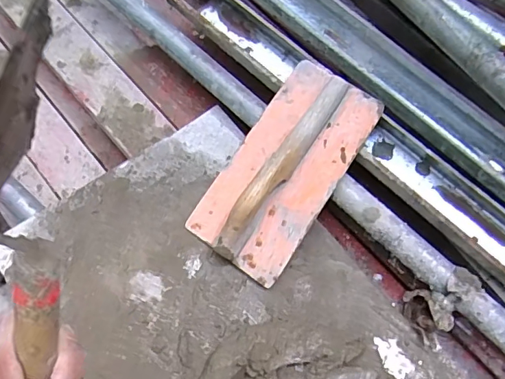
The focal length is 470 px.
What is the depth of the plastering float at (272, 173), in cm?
72.9
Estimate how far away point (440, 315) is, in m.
0.677
